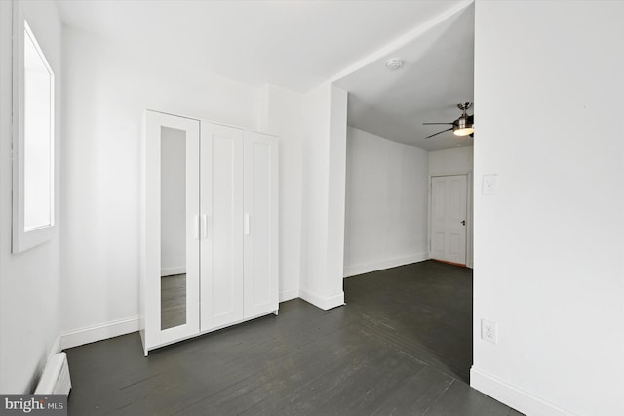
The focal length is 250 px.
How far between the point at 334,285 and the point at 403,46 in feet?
8.75

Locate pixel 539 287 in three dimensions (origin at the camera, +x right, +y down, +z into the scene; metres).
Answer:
(1.37, 0.48, 1.51)

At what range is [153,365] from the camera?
1961 mm

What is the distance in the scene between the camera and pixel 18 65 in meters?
1.15

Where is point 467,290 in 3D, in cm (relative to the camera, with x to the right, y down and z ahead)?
(244, 129, 392)

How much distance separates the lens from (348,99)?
135 inches

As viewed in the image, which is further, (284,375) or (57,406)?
(284,375)

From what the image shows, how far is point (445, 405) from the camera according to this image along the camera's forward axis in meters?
1.61

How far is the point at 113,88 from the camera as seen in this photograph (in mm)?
2385

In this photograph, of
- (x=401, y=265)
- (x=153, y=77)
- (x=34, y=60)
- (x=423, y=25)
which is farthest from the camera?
(x=401, y=265)

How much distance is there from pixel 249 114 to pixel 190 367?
274cm

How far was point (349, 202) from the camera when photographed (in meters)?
4.73

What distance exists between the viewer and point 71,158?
220 centimetres

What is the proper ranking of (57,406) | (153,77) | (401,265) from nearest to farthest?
(57,406), (153,77), (401,265)

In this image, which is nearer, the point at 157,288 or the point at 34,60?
the point at 34,60

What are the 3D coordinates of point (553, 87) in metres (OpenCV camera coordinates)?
(1.41, -0.70, 1.47)

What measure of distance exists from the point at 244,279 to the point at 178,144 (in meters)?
1.47

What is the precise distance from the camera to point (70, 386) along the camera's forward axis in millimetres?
1708

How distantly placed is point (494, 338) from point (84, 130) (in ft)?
12.1

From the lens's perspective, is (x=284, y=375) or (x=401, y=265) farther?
(x=401, y=265)

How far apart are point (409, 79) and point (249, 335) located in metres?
3.20

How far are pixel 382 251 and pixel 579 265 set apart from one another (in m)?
3.93

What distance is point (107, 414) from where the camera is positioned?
4.95ft
